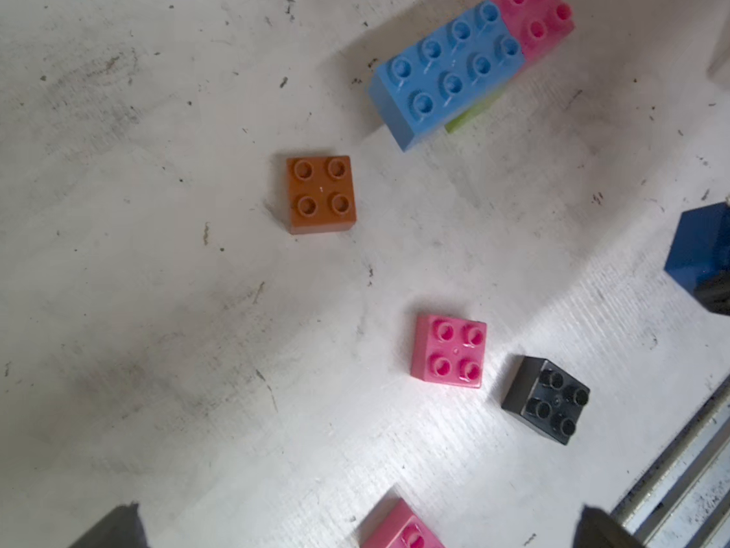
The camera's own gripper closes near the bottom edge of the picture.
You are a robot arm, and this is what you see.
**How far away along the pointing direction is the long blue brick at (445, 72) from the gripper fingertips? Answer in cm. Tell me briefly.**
13.7 cm in the pointing direction.

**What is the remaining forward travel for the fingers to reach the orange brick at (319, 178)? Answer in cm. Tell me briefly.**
14.5 cm more.

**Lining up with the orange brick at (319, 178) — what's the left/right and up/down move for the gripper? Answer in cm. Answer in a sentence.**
Shift it 1.8 cm left and 3.7 cm up.

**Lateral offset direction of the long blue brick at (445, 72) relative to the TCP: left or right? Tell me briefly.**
Going by the photo, right.

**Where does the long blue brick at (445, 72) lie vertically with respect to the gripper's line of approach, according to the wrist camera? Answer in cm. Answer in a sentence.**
It's 8.0 cm up.

